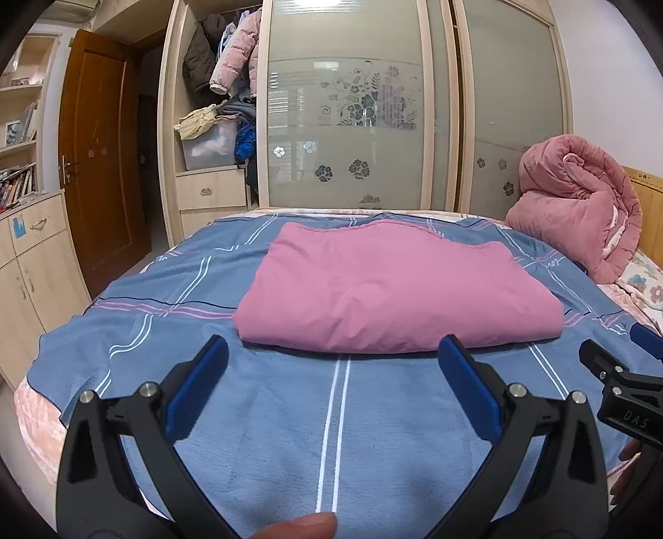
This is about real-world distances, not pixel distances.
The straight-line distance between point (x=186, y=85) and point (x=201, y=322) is 1492 mm.
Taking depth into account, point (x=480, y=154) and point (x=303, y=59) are 964 mm apart.
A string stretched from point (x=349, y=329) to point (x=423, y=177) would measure 1020 mm.
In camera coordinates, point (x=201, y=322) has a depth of 332 mm.
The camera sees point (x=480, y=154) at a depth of 1033 mm.
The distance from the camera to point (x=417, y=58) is 855 mm.
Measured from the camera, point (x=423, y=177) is 1099 mm away.
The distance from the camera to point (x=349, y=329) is 301 mm.
